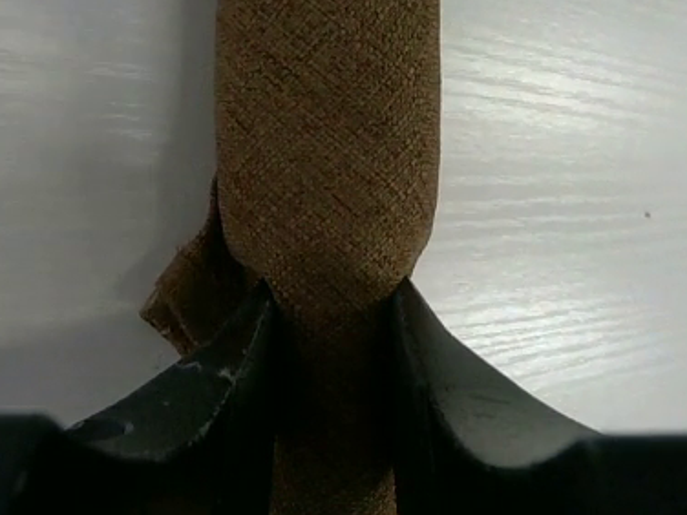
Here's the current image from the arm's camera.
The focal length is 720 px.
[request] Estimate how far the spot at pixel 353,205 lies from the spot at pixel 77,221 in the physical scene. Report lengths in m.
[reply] About 0.055 meters apart.
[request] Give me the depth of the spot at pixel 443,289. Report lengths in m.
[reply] Estimated at 0.192 meters.
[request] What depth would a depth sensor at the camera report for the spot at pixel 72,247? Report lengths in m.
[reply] Estimated at 0.138 meters.
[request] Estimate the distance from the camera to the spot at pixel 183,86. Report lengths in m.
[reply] The depth is 0.145 meters.
